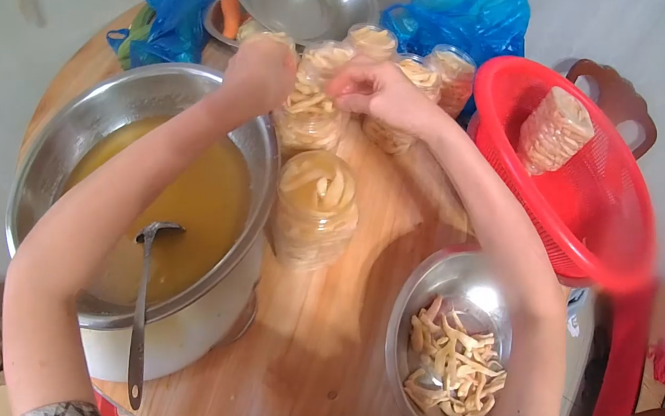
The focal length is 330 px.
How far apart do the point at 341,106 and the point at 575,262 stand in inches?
13.41

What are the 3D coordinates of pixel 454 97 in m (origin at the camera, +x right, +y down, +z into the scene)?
(0.218, -0.198, 0.537)

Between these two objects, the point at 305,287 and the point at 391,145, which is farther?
the point at 391,145

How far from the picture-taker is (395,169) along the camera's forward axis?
573 millimetres

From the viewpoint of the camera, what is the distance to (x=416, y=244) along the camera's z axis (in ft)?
1.67

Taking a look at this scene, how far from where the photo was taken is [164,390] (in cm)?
35.4

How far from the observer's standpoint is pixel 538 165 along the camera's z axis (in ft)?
1.76

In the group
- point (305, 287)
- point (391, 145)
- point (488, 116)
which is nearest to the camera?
point (488, 116)

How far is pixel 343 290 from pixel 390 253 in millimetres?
95

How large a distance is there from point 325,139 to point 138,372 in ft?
1.12

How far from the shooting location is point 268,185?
35.1cm

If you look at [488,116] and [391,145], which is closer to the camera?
[488,116]

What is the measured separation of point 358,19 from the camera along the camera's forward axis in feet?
2.06

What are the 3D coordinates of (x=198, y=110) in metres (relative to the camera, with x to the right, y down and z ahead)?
(-0.111, -0.084, 0.256)

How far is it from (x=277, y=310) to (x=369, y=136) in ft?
1.12

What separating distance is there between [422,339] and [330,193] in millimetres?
250

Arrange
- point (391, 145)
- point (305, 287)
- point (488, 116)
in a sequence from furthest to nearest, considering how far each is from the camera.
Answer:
1. point (391, 145)
2. point (305, 287)
3. point (488, 116)

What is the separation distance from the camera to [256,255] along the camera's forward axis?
43.7cm

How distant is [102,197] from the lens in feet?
0.66

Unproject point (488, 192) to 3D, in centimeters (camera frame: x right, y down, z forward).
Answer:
(15.7, -1.8, 30.6)

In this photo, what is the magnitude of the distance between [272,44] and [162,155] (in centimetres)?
16.2

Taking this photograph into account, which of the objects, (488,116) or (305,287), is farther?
(305,287)

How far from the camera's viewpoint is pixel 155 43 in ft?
1.73
